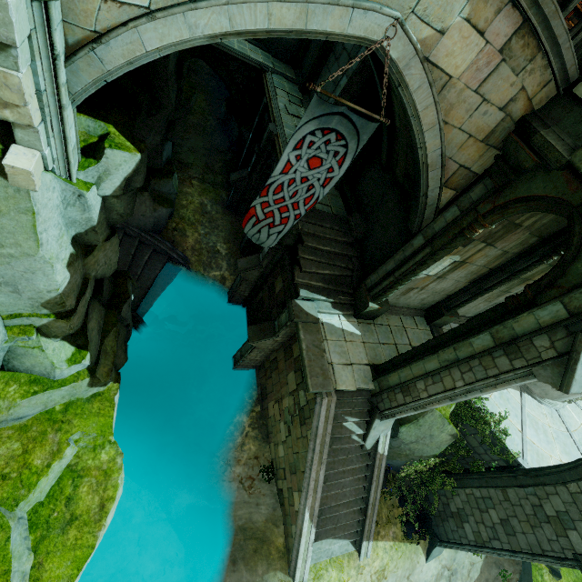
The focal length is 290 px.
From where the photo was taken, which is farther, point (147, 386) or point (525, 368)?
point (147, 386)

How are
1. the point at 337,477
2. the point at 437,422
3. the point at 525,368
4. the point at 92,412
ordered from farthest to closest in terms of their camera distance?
the point at 437,422 → the point at 337,477 → the point at 92,412 → the point at 525,368

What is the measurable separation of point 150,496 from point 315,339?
780 cm

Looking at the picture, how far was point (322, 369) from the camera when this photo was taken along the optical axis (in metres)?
9.04

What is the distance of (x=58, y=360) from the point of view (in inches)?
278

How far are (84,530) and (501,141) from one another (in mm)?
13599

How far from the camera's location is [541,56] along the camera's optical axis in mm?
5527

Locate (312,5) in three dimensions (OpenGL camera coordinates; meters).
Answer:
(0.32, 4.28, -4.35)

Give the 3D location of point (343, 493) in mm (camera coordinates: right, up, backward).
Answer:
(1748, -6763, -9727)

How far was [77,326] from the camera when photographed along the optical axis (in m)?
7.13

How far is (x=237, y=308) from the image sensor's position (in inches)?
592

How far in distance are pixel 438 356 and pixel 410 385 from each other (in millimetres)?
1313

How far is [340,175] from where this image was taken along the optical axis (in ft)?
22.6

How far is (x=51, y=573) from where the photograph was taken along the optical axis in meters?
6.34

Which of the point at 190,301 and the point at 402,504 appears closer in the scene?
the point at 402,504

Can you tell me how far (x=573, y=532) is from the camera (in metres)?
7.96

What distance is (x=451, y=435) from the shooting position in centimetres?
1076

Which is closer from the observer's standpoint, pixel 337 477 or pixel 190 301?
pixel 337 477

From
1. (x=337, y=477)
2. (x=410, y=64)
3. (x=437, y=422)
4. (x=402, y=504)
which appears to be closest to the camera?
(x=410, y=64)

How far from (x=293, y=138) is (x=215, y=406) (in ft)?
35.1

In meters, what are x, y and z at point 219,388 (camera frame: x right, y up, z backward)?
(-3.12, -4.28, -12.73)

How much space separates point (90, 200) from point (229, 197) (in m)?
11.2

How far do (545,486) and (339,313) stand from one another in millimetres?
7851
